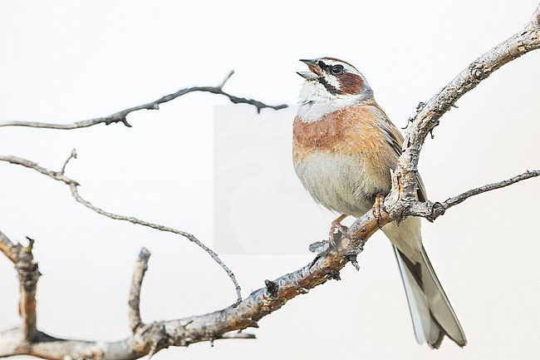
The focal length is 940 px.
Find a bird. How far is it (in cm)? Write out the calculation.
Pixel: (362, 176)
Opposite edges: (305, 59), (462, 346)
Size in pixels = √((462 - 305)² + (346 - 59)²) = 327 px
Actual size ≈ 16.0 cm
Distance = focal length × actual size / size in pixels = 940 × 16.0 / 327 = 46.0 cm
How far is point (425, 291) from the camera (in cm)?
49.2
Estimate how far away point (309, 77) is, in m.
0.481
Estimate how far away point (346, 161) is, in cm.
44.4
